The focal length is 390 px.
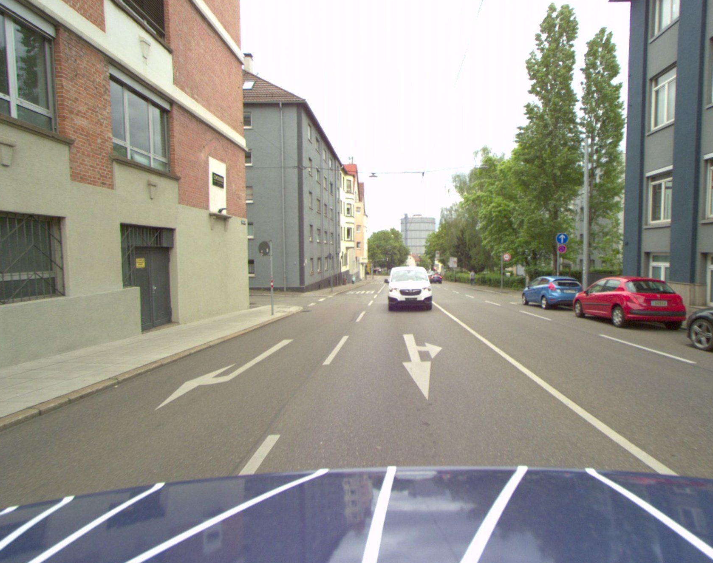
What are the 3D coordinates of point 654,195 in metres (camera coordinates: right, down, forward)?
(12.26, -3.50, 14.61)

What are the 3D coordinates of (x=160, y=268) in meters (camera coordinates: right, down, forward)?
(-5.58, -0.39, 11.83)

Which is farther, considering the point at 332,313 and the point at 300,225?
the point at 300,225

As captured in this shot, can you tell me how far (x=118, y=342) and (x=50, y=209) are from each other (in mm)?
3354

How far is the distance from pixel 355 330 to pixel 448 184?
4193 cm

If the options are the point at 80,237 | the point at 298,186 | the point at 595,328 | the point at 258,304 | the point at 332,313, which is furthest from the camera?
the point at 298,186

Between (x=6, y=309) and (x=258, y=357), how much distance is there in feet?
14.1

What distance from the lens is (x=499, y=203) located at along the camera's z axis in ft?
112

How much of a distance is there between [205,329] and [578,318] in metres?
12.4

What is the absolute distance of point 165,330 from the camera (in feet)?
38.4

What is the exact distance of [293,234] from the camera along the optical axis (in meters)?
28.6

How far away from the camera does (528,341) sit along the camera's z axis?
8785mm

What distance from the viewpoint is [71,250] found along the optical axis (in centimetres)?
845

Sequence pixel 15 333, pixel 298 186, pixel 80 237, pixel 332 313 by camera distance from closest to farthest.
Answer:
pixel 15 333, pixel 80 237, pixel 332 313, pixel 298 186

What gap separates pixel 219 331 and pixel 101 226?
14.3ft

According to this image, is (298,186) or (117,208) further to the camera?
(298,186)

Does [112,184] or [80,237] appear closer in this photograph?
[80,237]

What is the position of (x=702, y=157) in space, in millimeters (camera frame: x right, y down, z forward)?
(11682, -4186, 11842)

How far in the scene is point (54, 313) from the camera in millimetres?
8009

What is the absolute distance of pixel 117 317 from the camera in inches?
382

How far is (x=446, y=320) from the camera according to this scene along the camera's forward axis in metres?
12.8

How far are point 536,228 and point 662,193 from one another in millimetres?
11055

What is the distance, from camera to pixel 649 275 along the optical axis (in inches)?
589
